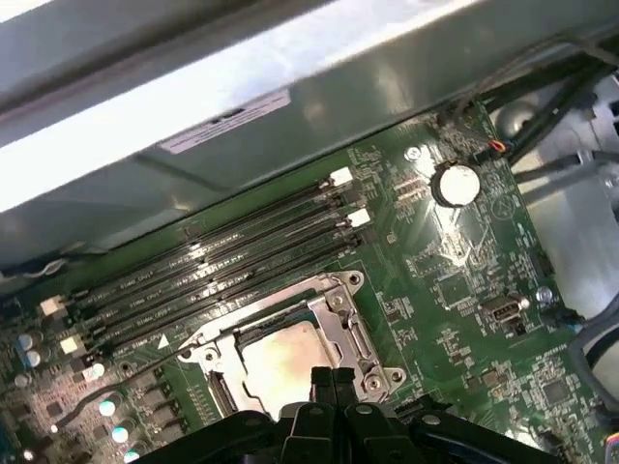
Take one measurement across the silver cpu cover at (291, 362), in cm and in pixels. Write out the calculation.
Actual size ~ 8.3 cm
Edges: (213, 396), (366, 330)
Apparent size = sqrt((366 - 213)**2 + (396 - 330)**2) = 167 px
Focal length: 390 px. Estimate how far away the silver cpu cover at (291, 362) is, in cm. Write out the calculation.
Distance from the camera = focal length * actual size / apparent size = 390 * 8.3 / 167 = 19.4 cm
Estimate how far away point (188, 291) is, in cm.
19.3
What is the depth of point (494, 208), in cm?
19.6
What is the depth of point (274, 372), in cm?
19.0
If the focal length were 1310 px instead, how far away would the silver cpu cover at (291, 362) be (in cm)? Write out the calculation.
Distance from the camera = focal length * actual size / apparent size = 1310 * 8.3 / 167 = 65.1 cm
